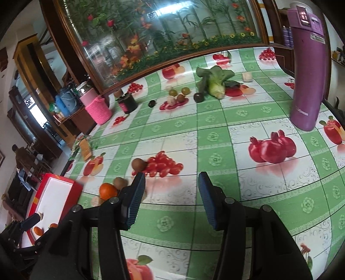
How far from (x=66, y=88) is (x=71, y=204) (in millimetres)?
1672

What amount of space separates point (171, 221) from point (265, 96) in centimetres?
32.4

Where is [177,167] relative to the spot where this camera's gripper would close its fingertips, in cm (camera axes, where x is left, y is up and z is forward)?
(-0.9, -0.4, 7.8)

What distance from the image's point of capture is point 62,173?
1.118ft

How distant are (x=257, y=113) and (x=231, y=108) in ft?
0.197

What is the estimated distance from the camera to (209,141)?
0.221 m

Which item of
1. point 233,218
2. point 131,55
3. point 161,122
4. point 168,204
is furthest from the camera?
point 131,55

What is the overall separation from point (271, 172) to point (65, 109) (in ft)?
6.420

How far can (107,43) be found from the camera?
950mm

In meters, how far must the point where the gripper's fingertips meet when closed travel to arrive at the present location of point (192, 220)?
0.067

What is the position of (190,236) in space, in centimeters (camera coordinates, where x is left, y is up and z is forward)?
(-2.4, -11.2, 12.7)

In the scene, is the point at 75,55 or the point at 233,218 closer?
the point at 233,218

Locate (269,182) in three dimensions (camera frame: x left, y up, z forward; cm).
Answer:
(-12.7, -5.2, 13.3)

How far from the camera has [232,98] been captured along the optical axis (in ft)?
0.934

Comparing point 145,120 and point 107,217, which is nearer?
point 107,217

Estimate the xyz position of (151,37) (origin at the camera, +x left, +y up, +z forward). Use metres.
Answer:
(0.176, 0.952, 0.923)

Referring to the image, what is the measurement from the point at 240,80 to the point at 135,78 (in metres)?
1.063

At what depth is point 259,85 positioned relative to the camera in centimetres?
28.6

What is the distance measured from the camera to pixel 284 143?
6.12 inches

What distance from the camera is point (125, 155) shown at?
0.280 m

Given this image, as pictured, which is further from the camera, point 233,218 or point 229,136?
point 229,136

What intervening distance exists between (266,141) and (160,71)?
0.451m

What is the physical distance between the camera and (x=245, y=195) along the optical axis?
0.449ft

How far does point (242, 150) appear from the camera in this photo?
18.3cm

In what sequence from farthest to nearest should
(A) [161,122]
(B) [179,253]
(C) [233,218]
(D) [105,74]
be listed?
(D) [105,74] → (A) [161,122] → (B) [179,253] → (C) [233,218]

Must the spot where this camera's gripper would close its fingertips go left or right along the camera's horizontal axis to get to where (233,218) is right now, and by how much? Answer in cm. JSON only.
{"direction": "right", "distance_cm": 3.3}

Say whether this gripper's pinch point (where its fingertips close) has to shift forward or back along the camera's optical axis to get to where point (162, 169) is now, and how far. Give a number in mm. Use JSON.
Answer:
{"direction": "forward", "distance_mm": 86}
